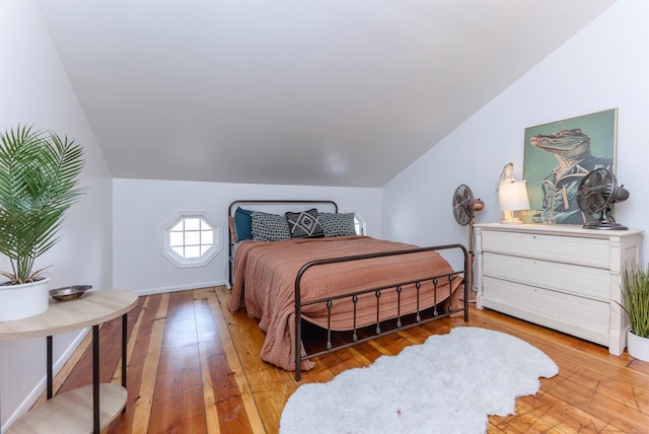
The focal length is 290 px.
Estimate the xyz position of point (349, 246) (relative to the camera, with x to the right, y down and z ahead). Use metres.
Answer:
(0.26, 0.32, 3.04)

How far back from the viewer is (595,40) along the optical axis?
249cm

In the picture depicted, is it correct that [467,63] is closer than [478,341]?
No

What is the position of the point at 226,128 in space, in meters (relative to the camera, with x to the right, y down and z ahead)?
(-0.98, -0.89, 2.89)

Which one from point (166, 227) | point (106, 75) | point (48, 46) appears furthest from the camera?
point (166, 227)

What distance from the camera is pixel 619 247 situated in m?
2.01

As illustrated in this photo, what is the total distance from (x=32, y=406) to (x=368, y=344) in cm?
195

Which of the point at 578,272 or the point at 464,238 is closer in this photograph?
the point at 578,272

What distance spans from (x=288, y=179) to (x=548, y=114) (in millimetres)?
3074

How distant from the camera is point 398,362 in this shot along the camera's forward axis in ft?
6.15

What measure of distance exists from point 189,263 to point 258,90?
2354 millimetres

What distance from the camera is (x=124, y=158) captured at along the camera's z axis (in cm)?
303

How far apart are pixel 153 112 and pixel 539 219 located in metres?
3.78

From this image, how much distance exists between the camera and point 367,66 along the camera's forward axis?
2.49m

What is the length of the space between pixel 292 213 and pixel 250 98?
5.57ft

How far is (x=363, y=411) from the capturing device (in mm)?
1435

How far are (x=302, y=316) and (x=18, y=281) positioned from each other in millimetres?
1346

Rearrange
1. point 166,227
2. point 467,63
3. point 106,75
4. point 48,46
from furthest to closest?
point 166,227
point 467,63
point 106,75
point 48,46

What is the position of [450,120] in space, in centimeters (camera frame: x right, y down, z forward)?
(155, -119, 353)

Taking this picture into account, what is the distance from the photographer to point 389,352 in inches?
80.9

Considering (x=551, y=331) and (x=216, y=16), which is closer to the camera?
(x=216, y=16)

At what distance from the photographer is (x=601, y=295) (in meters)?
2.09

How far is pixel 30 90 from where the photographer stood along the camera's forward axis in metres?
1.56
